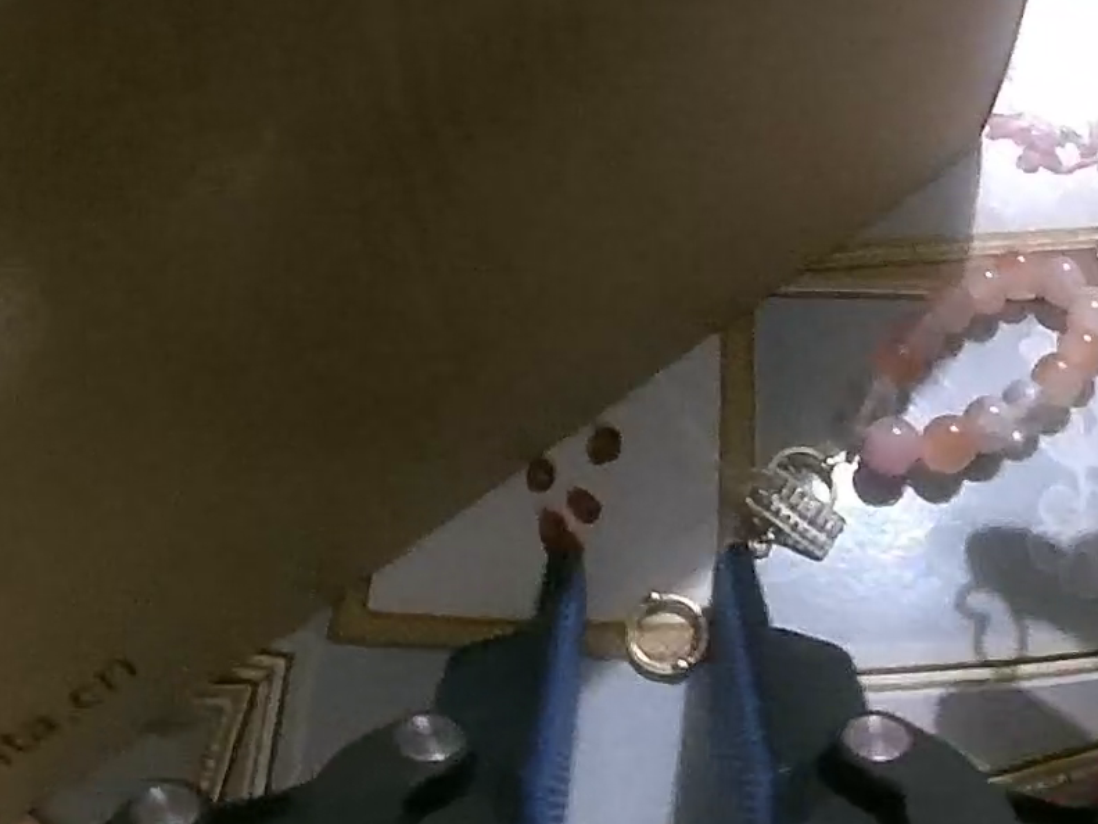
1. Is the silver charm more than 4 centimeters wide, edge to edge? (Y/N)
N
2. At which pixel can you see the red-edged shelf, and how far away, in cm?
no red-edged shelf visible
